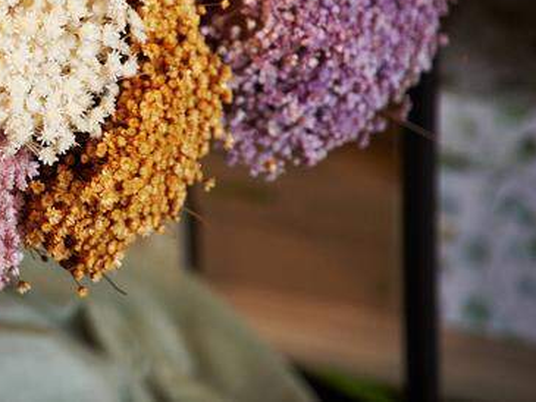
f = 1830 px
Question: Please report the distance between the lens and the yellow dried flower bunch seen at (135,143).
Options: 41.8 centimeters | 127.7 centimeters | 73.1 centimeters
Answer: 73.1 centimeters

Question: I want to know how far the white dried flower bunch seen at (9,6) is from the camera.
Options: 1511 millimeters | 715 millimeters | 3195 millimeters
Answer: 715 millimeters

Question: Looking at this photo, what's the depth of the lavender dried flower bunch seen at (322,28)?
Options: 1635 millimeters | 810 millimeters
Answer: 810 millimeters

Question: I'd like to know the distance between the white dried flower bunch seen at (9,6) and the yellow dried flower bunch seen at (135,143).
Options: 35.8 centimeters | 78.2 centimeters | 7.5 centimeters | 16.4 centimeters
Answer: 7.5 centimeters

